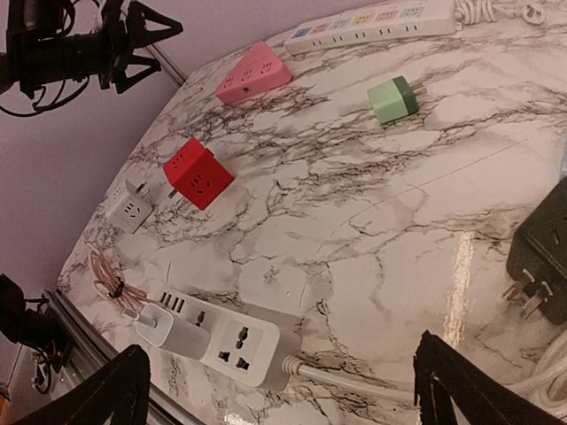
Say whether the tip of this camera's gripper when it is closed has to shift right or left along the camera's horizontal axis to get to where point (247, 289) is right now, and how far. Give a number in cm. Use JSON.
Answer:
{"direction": "left", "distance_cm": 2.7}

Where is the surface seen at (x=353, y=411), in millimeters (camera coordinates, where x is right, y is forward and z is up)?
(50, 167, -131)

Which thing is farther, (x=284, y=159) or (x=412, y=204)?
(x=284, y=159)

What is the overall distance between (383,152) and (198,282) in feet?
0.753

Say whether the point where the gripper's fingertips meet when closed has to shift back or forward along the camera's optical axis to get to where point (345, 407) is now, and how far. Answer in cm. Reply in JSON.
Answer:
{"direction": "forward", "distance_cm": 7.7}

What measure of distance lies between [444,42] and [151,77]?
0.811 metres

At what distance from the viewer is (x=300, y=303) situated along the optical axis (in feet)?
0.775

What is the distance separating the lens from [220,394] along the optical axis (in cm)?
22.2

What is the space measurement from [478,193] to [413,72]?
0.637 ft

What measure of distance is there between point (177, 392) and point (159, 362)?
4.6 cm

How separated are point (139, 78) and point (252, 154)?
216mm

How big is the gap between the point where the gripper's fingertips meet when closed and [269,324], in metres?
0.114

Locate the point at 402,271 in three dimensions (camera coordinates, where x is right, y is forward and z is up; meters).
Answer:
(0.091, 0.206, -0.043)

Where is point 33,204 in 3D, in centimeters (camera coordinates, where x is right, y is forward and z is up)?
(-57.6, 56.7, 1.5)

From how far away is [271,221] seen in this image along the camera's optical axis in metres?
0.304

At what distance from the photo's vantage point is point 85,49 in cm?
28.3

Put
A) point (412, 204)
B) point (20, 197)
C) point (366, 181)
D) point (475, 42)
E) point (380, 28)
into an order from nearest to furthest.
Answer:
point (412, 204) → point (366, 181) → point (475, 42) → point (380, 28) → point (20, 197)

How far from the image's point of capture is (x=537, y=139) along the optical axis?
190 millimetres

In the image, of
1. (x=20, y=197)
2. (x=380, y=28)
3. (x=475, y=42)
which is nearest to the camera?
(x=475, y=42)

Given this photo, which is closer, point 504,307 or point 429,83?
point 504,307

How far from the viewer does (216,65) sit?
29.31 inches

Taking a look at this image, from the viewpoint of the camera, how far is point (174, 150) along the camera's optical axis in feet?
1.807

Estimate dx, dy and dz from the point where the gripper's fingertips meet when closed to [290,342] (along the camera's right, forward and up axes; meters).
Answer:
(0.009, 0.111, -0.042)

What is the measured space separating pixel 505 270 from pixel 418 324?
0.231 ft

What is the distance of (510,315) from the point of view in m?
0.145

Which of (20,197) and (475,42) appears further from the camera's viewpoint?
(20,197)

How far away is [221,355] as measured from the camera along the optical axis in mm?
213
